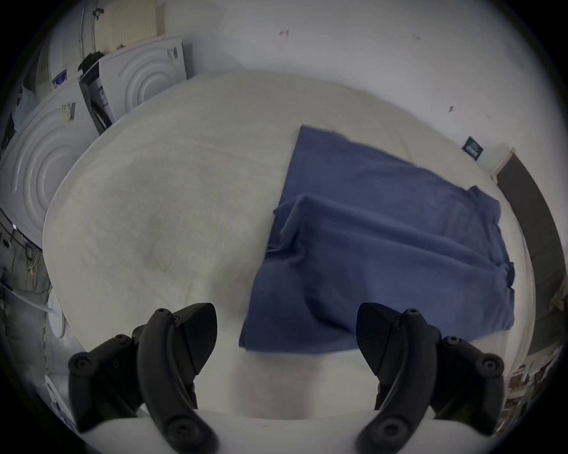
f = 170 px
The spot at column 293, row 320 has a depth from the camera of 5.1 inches.
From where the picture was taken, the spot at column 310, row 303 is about 5.5 inches away.
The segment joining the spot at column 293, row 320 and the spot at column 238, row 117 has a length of 13.8 inches.
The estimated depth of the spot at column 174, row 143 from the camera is 9.3 inches.
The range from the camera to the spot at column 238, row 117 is 11.1 inches.
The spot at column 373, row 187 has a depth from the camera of 8.5 inches.
